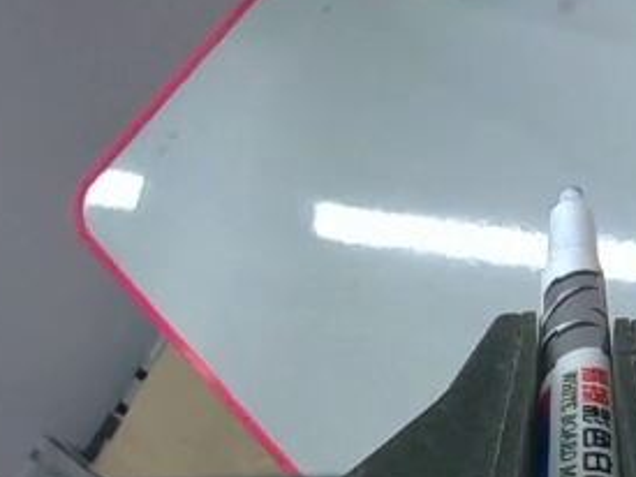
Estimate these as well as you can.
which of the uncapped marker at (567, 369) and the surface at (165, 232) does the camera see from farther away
The surface at (165, 232).
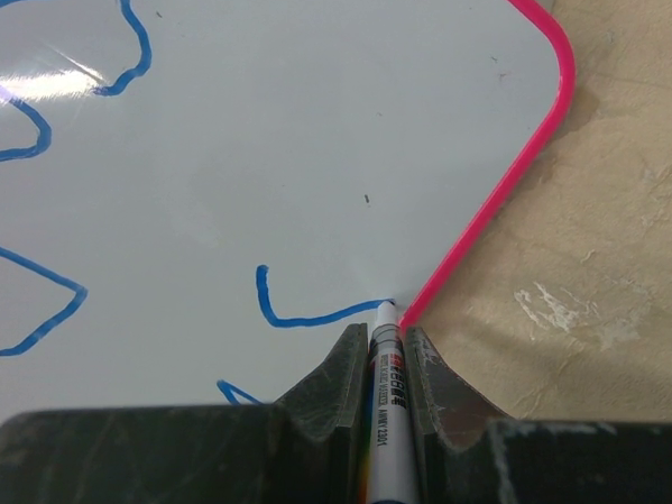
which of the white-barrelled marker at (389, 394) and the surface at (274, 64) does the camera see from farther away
The surface at (274, 64).
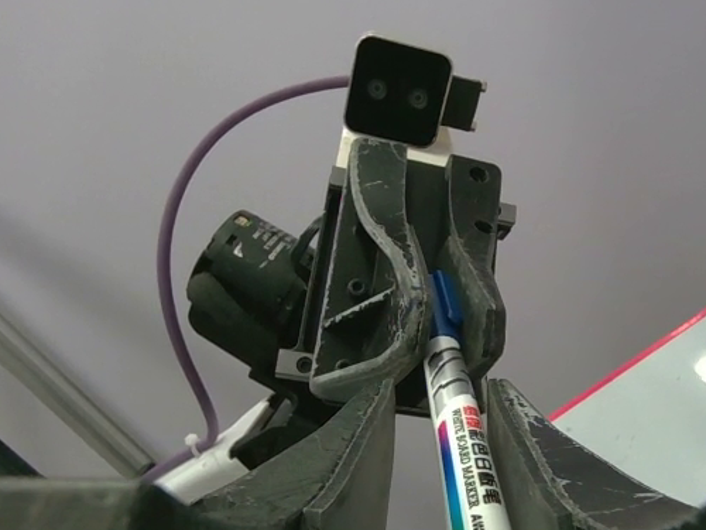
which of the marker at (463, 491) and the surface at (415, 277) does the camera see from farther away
The surface at (415, 277).
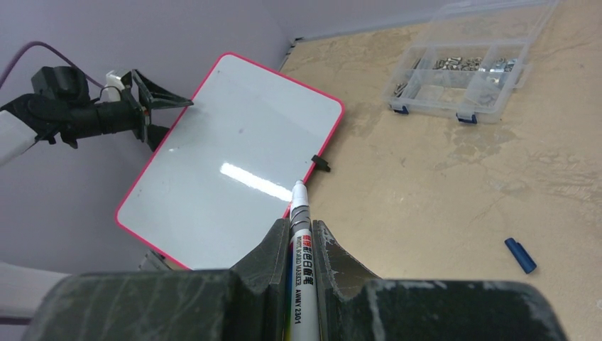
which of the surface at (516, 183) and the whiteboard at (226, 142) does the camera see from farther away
The whiteboard at (226, 142).
